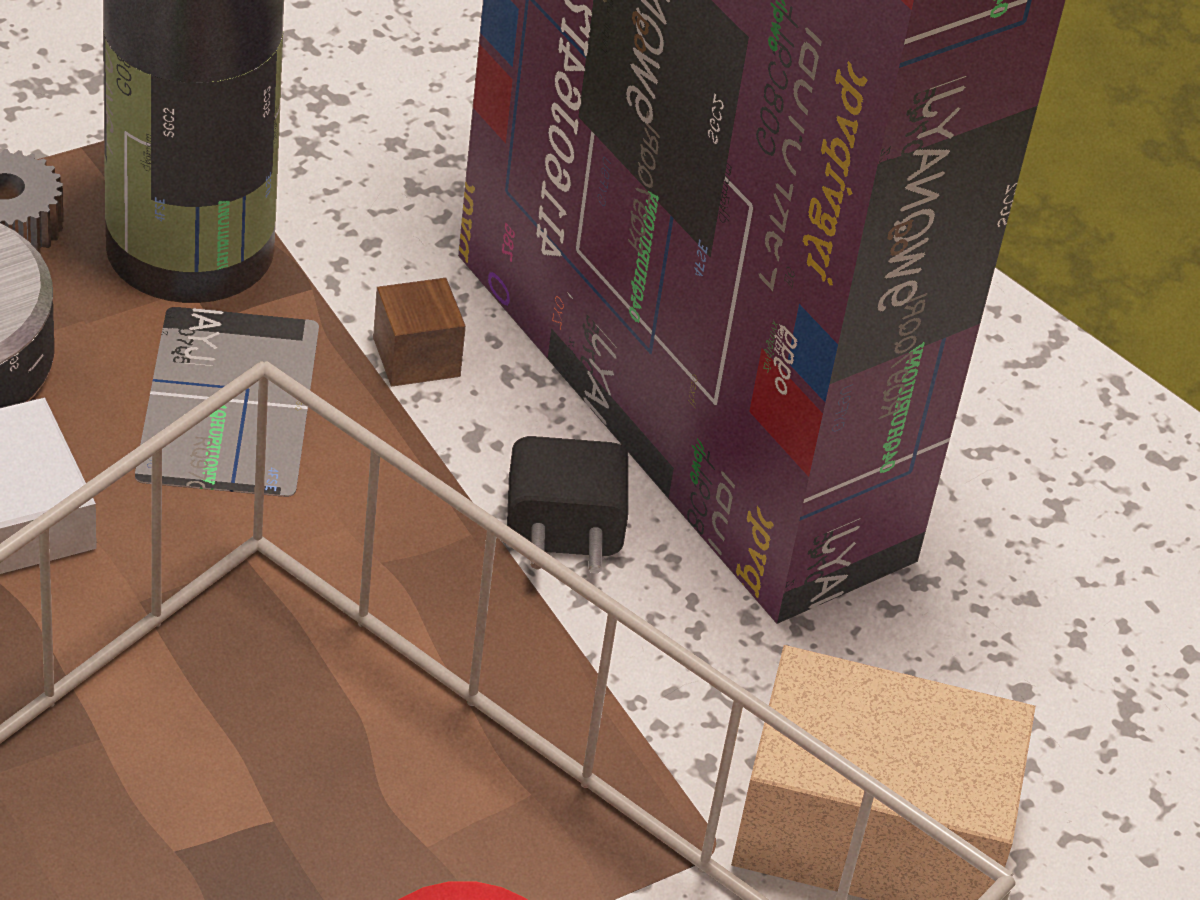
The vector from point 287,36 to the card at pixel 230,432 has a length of 219 millimeters.
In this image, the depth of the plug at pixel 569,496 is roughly 1016 millimeters.
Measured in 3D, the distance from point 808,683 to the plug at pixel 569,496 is 115 millimeters.
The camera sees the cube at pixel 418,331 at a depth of 1065 millimeters.
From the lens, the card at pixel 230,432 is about 1055 millimeters away.
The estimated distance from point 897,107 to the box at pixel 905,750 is 197 millimeters.
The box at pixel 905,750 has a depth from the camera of 933 millimeters.
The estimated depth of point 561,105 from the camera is 1026 millimeters.
